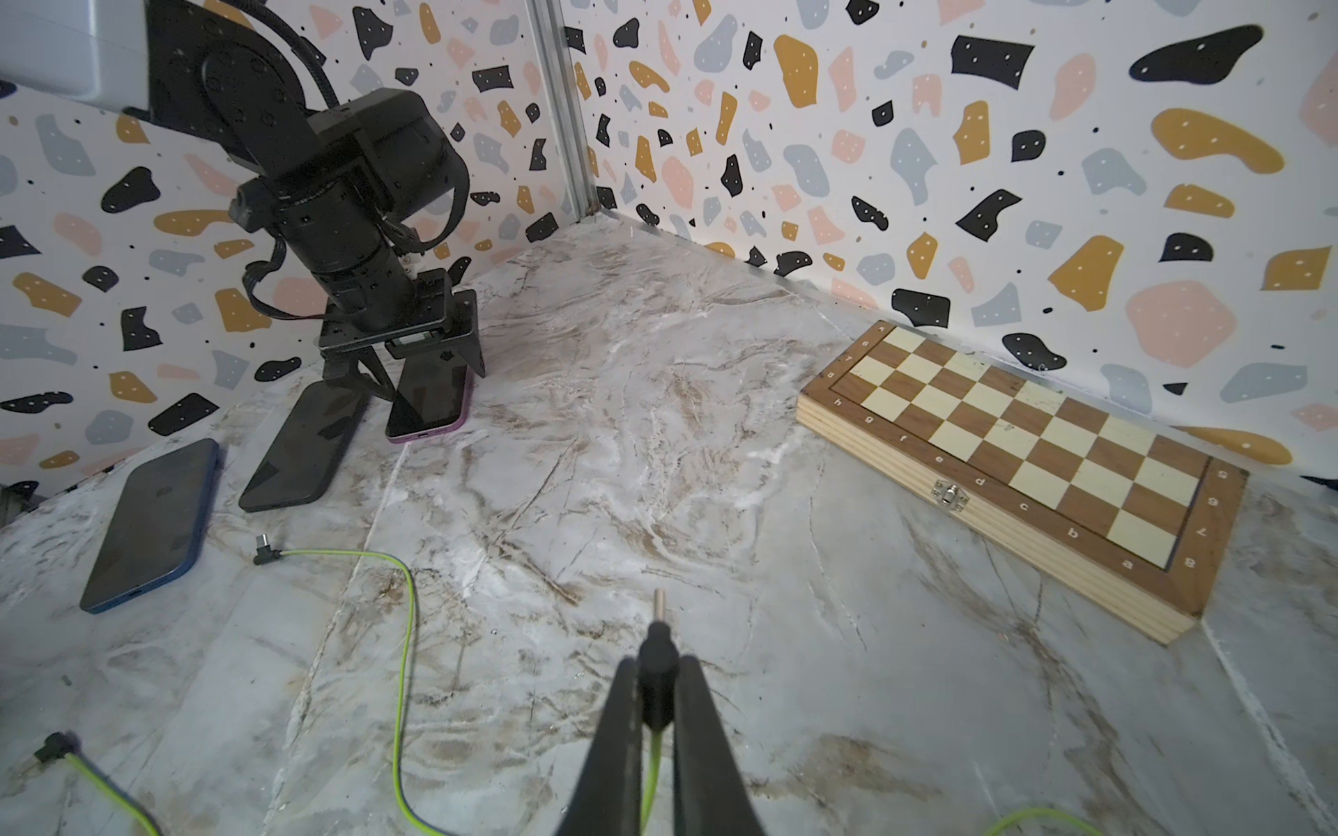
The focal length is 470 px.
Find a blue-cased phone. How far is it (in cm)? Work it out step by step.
Position in the image: (151, 520)
Opposite edges: (131, 599), (191, 443)
Size in pixels = sqrt((191 - 131)**2 + (599 - 443)**2) = 167 px
Actual size ~ 14.6 cm
Depth = focal length * actual size / size in pixels = 470 * 14.6 / 167 = 41.1 cm
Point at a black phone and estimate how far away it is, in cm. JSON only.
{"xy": [304, 448], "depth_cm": 42.5}
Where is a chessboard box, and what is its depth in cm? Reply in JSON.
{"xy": [1014, 462], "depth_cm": 30.6}
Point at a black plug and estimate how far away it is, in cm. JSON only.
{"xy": [656, 648], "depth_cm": 9.2}
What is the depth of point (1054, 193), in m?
0.352
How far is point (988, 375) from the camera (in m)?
0.359
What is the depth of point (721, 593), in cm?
30.1
